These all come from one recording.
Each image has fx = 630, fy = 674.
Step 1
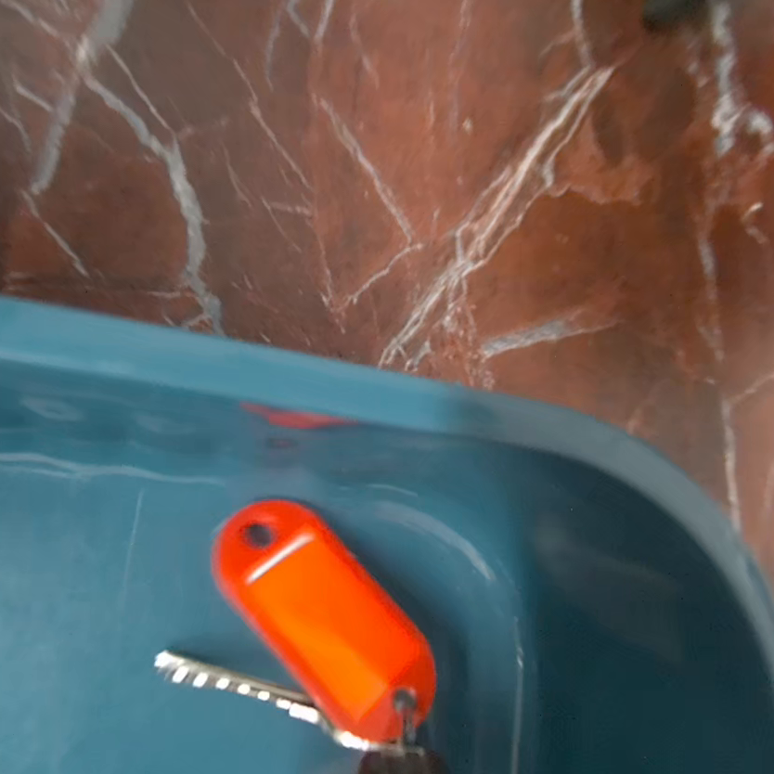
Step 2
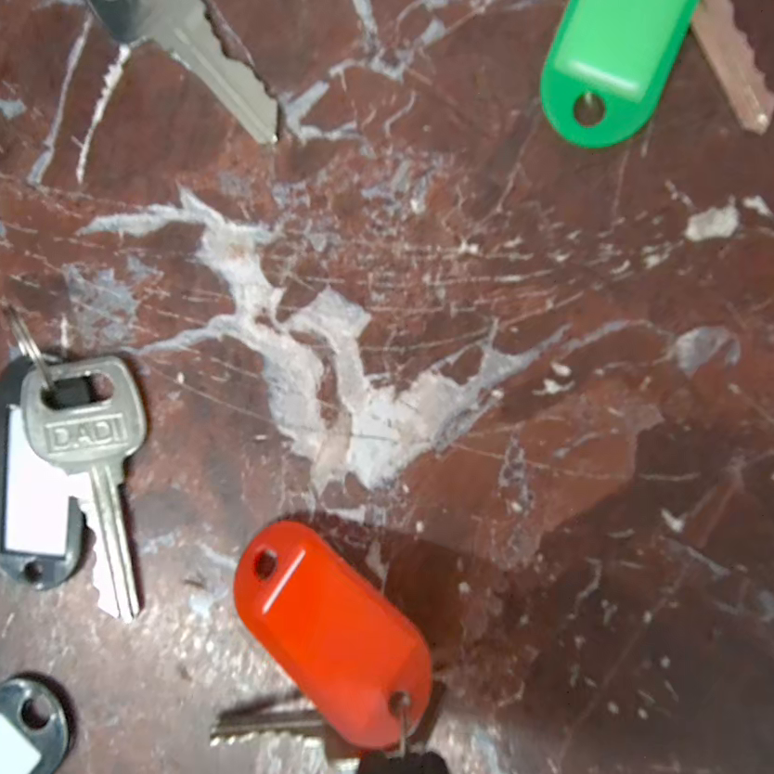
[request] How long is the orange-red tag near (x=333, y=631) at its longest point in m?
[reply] Around 0.044 metres.
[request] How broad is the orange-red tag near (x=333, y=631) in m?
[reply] Around 0.023 metres.
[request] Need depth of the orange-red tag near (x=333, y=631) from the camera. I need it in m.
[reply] Around 0.117 metres.
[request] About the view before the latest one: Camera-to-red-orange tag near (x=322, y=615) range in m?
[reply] Around 0.118 metres.
